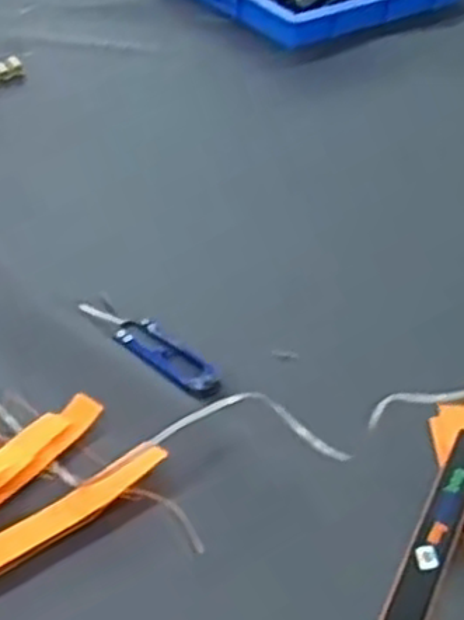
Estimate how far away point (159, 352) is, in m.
0.552
